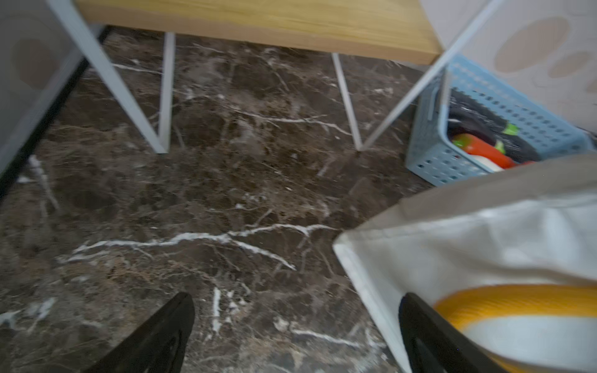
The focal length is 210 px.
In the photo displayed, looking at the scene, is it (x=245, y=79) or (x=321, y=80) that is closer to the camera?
(x=245, y=79)

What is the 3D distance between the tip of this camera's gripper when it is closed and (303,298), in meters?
0.168

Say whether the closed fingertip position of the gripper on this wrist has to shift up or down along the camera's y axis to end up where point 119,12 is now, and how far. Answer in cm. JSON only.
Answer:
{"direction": "up", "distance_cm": 15.0}

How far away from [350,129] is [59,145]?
1.267 feet

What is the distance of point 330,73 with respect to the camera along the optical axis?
39.0cm

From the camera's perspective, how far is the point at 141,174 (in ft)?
0.820

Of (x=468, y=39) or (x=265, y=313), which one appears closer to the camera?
(x=468, y=39)

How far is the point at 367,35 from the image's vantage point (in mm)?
172

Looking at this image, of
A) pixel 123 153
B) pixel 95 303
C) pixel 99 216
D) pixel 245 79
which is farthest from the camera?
pixel 245 79

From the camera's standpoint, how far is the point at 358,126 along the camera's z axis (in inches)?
14.18

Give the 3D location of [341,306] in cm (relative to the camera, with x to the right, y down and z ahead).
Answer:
(5.5, 13.6, 25.3)

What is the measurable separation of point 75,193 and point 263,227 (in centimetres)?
20.8

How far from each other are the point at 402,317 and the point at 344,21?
0.647 feet

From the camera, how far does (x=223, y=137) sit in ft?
0.956

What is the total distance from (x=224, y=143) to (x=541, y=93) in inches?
29.13

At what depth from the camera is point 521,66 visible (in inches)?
17.78

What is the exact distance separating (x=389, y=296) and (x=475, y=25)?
0.248 meters

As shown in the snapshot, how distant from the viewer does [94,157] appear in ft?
0.799

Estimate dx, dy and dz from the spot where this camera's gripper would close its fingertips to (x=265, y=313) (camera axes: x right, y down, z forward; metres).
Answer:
(-0.033, 0.081, 0.137)

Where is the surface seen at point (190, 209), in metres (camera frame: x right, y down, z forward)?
(-0.126, 0.025, 0.249)

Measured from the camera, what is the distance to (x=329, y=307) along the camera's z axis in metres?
0.249

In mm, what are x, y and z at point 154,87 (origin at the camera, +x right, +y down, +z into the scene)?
(-199, -131, 293)

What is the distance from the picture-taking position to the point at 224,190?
10.49 inches

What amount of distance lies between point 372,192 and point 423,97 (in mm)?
227

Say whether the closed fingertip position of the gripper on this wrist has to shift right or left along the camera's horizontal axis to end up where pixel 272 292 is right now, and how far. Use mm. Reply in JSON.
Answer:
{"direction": "left", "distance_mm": 27}

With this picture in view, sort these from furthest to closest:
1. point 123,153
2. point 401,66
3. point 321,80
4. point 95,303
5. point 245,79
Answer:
point 401,66
point 321,80
point 245,79
point 123,153
point 95,303
